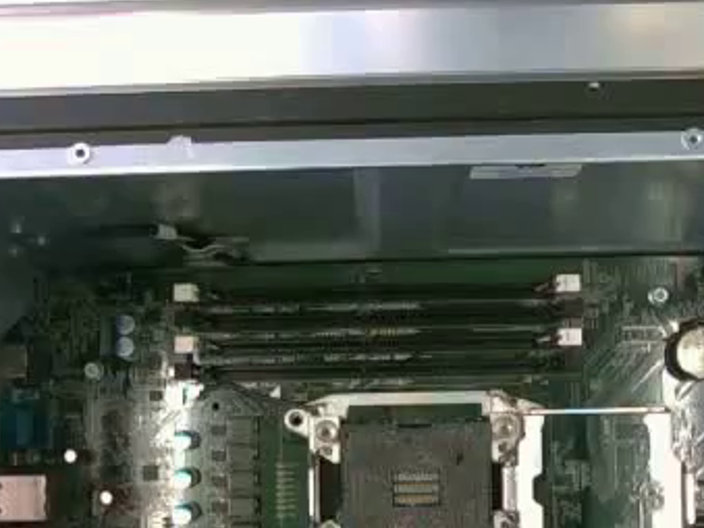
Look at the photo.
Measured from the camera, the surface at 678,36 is 0.371 meters away.
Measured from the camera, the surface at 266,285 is 0.335 meters away.
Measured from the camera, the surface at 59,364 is 0.332 meters away.
